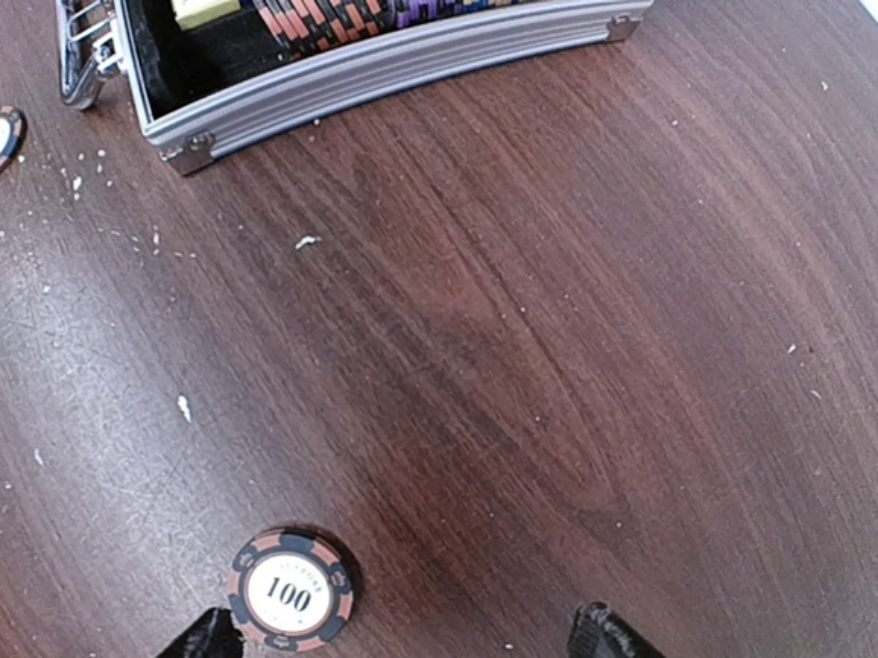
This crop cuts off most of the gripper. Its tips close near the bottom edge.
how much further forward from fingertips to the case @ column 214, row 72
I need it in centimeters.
It's 13.8 cm.
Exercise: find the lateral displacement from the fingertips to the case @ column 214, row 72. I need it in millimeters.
About 74 mm left.
